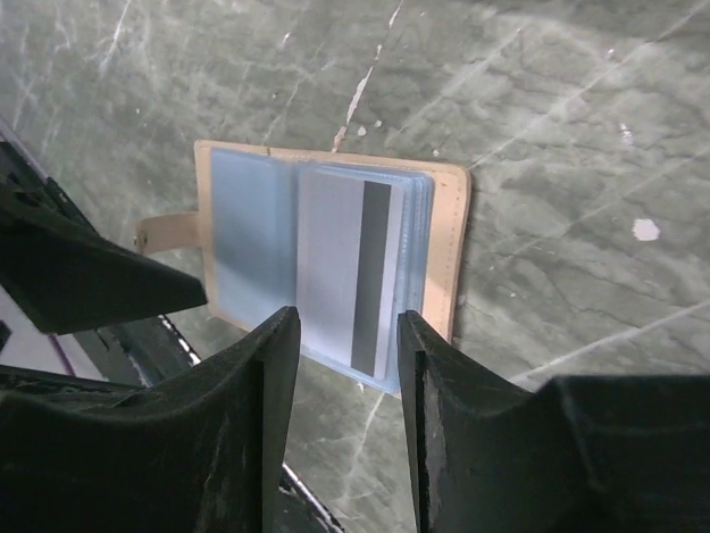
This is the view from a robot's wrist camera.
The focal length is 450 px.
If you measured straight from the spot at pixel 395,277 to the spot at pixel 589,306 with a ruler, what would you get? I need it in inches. I'd say 2.8 inches.
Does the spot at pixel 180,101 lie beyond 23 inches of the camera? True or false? False.
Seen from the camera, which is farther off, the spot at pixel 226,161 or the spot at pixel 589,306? The more distant is the spot at pixel 226,161.
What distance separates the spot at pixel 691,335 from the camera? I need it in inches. Depth: 5.3 inches.
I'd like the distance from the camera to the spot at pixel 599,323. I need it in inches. I'd say 5.9 inches.
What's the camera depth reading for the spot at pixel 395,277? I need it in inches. It's roughly 7.2 inches from the lens.
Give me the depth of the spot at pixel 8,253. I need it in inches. Its depth is about 6.9 inches.
